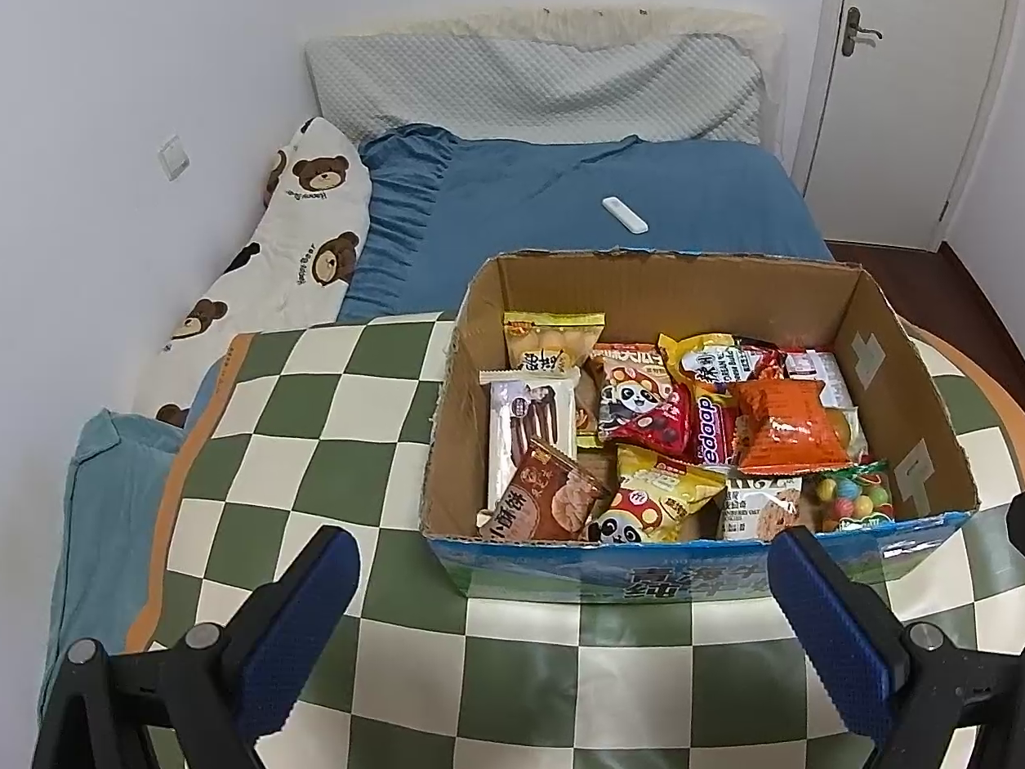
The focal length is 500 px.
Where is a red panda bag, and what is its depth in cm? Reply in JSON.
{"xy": [639, 409], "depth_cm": 37.2}
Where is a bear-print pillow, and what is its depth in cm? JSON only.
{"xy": [288, 261], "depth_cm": 102.4}
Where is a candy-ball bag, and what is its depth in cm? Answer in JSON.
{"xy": [856, 498], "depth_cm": 30.0}
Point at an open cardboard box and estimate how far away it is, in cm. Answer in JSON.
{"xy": [876, 351], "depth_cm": 34.8}
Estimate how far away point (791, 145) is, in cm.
144.1
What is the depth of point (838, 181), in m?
1.52
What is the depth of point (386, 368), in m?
0.44
